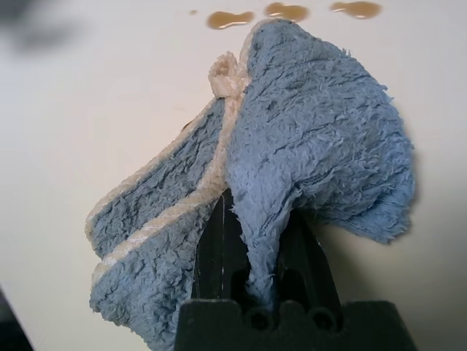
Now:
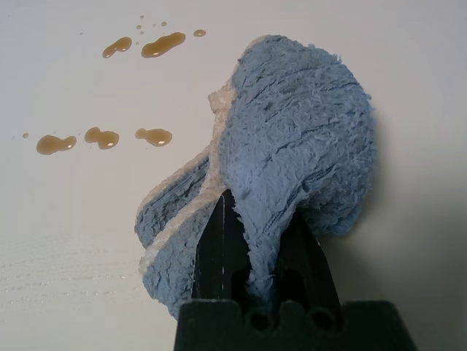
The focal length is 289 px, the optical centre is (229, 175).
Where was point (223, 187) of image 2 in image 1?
moved
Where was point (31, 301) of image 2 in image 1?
hidden
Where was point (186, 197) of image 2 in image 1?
moved
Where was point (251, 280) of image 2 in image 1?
moved
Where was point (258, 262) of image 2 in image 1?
moved
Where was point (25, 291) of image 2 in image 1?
hidden
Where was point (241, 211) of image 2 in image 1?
moved
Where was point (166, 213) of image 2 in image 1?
moved
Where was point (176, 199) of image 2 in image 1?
moved
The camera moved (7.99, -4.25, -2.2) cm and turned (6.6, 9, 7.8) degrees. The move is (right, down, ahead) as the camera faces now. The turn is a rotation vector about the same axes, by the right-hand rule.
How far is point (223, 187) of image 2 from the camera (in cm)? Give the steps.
Same point in image 1: it moved, so can't triangulate
Depth by eye ≈ 11.1 cm
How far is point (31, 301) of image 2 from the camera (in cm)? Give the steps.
Same point in image 1: hidden, so can't triangulate
Depth by eye ≈ 15.2 cm
